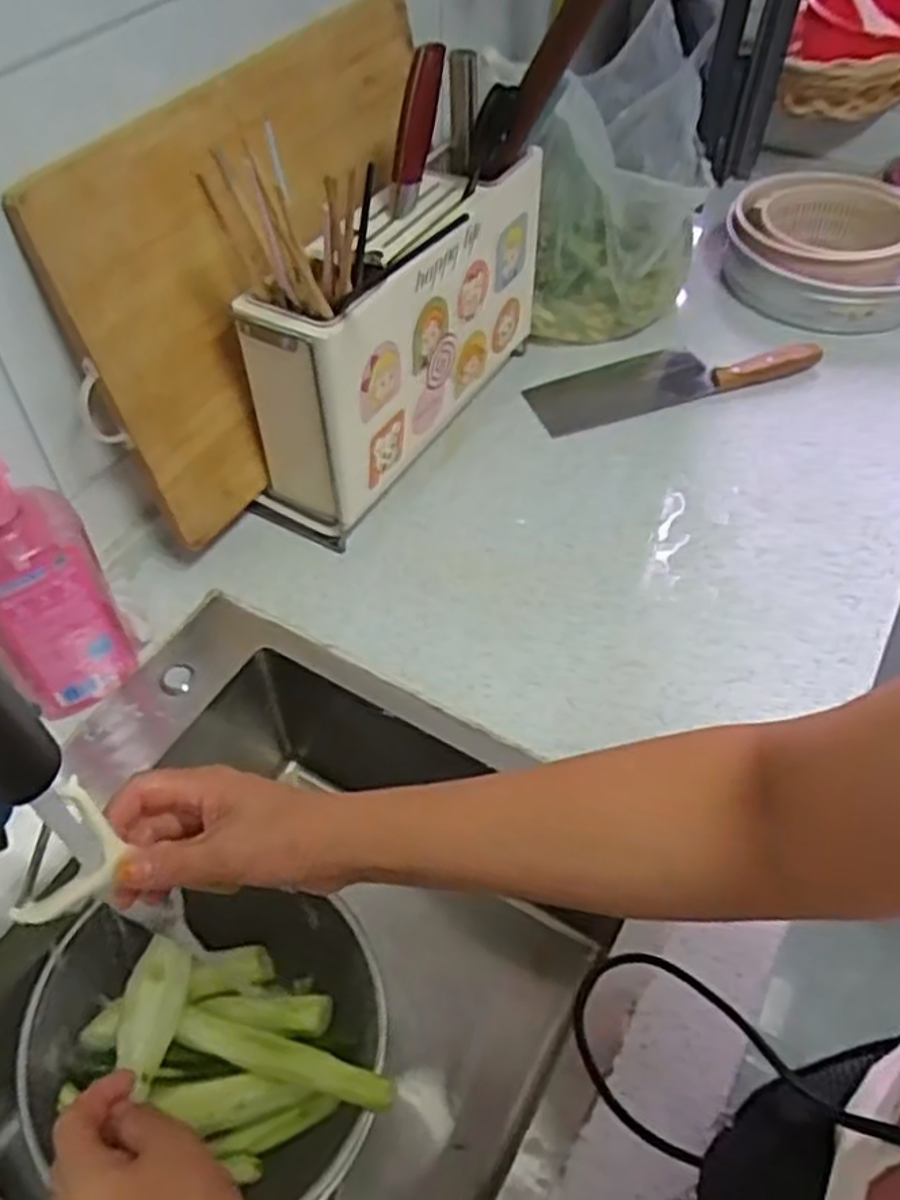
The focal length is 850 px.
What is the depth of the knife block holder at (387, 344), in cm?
81.2
